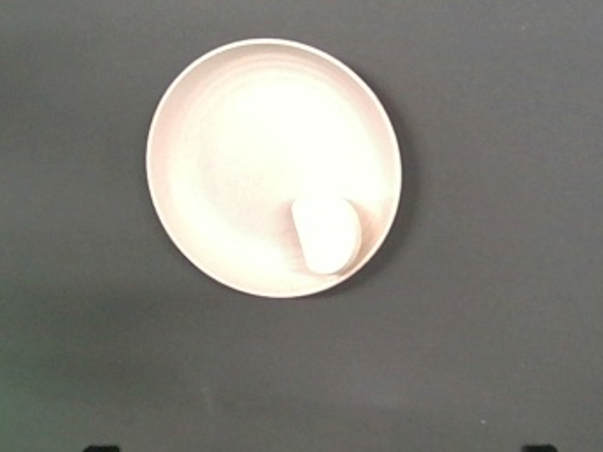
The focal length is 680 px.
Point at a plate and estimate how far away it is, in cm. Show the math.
Position in the image: (265, 127)
Edge pixels: (180, 75), (367, 262)
Apparent size = √((367 - 180)² + (262 - 75)²) = 264 px
Real size ≈ 19.7 cm
Distance = focal length × real size / apparent size = 680 × 19.7 / 264 = 50.7 cm
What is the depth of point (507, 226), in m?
0.52
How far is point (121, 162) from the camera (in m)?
0.54
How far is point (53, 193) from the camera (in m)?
0.56
